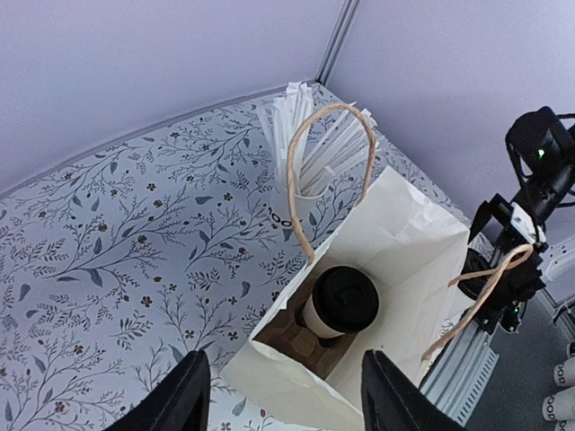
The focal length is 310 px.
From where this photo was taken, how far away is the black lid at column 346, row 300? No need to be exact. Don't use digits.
three hundred fifty-two millimetres
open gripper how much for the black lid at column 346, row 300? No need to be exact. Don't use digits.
eighty-five millimetres
